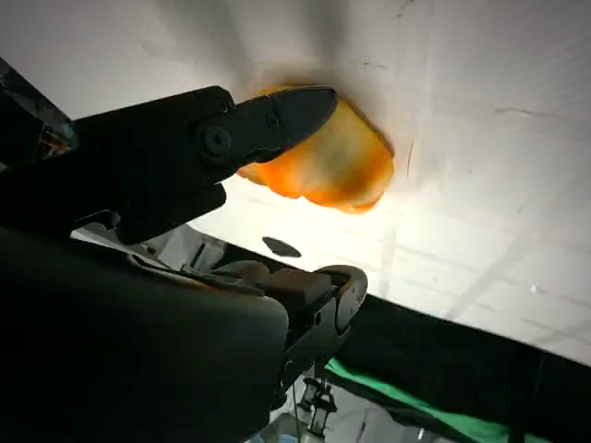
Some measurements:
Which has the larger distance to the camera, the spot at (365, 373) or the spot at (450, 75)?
spot at (365, 373)
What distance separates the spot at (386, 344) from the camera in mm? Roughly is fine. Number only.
775
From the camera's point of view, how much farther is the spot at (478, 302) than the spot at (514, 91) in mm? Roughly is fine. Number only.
227
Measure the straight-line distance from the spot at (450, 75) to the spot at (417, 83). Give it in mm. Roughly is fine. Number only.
14
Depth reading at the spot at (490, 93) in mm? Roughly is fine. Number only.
144
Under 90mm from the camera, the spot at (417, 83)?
No.
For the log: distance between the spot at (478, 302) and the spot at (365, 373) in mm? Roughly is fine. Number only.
462
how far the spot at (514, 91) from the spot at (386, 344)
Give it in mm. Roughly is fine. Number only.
716
